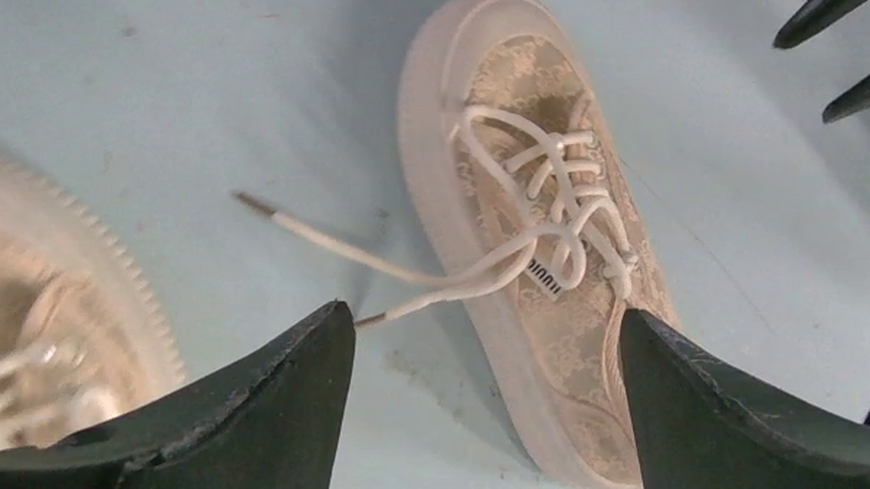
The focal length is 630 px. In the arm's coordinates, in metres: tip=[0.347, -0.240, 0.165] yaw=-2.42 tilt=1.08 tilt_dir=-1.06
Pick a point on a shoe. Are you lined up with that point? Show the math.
Shoe: pixel (22, 342)
Where the gripper would land if lowered straight down: (360, 331)
Error right in the picture: about -0.119 m
Error up in the picture: about -0.006 m
Picture right, in the arm's axes = (cos(yaw), sin(yaw)) = (cos(-2.42), sin(-2.42)) = (-0.751, -0.661)
Picture up, in the arm's axes = (-sin(yaw), cos(yaw)) = (0.661, -0.751)
Move = error right * picture right + error up * picture up = -0.119 * (-0.751, -0.661) + (-0.006) * (0.661, -0.751) = (0.085, 0.083) m
New position = tip + move = (0.347, -0.240) + (0.085, 0.083) = (0.432, -0.157) m
Length of the move = sqrt(0.085^2 + 0.083^2) = 0.119 m
Lined up (within 0.02 m)? 0.119 >= 0.02, so no
